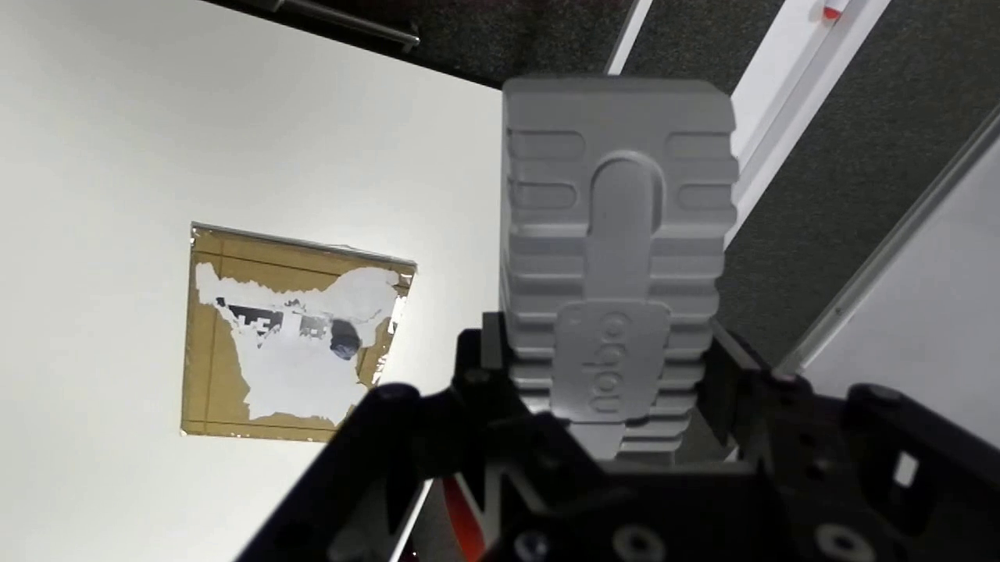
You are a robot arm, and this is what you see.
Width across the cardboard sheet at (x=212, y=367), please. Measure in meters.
0.197 m.
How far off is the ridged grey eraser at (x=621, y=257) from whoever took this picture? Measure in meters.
0.138 m.
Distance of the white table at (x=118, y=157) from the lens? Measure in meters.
0.447 m.
